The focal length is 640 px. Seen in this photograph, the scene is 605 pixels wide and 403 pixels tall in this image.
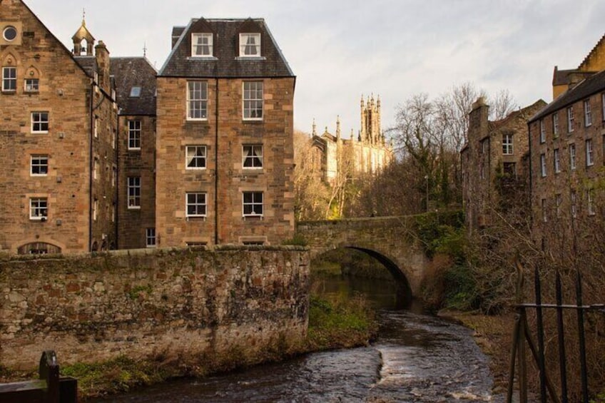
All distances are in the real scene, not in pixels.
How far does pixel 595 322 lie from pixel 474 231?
69.6 ft

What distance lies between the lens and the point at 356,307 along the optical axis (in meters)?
29.6

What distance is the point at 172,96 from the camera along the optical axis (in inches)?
1205

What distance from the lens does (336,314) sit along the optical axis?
27.4 metres

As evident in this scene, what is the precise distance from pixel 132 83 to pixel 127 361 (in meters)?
22.8

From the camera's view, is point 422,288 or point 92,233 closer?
point 92,233

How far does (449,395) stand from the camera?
17.0 metres

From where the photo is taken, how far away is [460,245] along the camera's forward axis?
36312 millimetres

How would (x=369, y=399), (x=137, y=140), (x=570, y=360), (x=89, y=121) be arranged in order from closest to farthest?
(x=570, y=360)
(x=369, y=399)
(x=89, y=121)
(x=137, y=140)

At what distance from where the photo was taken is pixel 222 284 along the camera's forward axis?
2078 centimetres

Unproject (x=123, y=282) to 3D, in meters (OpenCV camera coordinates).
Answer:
(-5.38, 2.43, 19.19)

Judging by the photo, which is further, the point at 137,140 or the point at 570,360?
the point at 137,140

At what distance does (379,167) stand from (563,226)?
209ft

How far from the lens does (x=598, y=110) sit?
98.5ft

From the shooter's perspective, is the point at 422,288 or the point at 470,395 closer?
the point at 470,395

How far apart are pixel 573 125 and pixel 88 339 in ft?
84.0

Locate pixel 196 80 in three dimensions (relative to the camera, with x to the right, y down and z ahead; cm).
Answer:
(-512, -582, 3081)

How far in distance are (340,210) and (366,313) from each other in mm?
42175

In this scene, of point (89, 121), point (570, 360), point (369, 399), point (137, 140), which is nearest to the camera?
point (570, 360)

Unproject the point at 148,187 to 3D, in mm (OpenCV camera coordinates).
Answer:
(-8580, -796, 35594)

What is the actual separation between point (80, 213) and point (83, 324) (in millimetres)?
12399

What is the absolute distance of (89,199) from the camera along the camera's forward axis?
30.2 meters

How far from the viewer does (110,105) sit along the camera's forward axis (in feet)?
112
